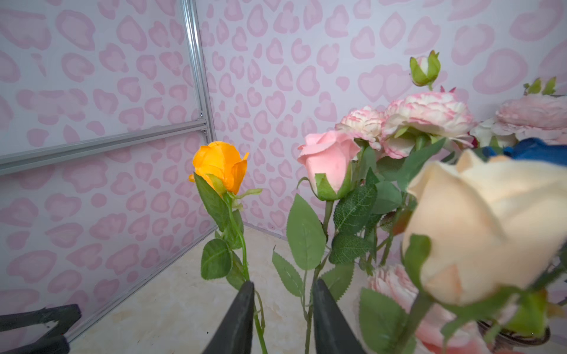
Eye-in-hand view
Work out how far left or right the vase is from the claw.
right 29.3 centimeters
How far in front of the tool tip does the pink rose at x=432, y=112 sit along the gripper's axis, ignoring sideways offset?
10.7 centimeters
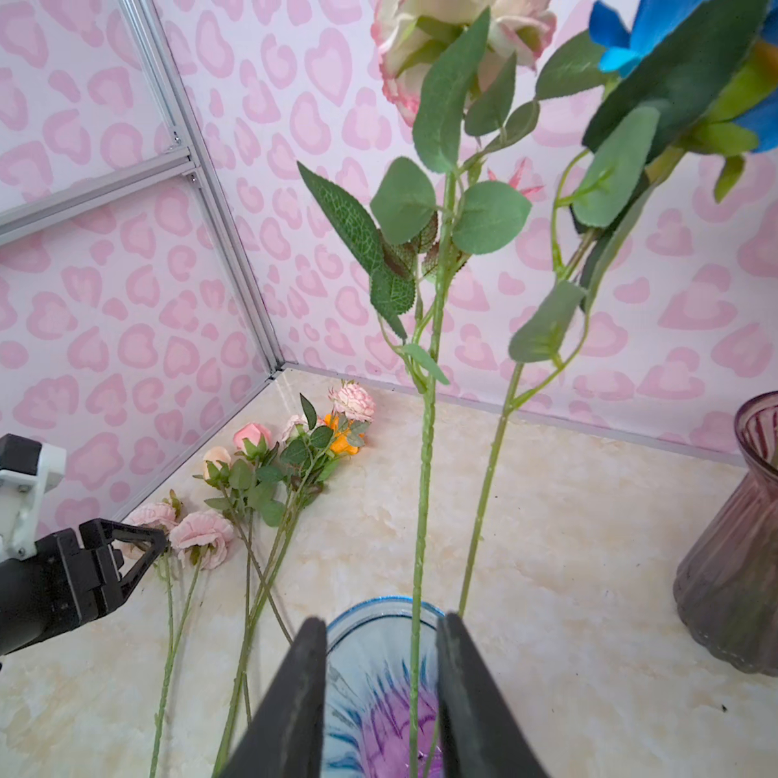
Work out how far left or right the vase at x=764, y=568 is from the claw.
right 28.5 centimeters
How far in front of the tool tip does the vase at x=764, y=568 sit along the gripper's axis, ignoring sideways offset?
16.4 centimeters
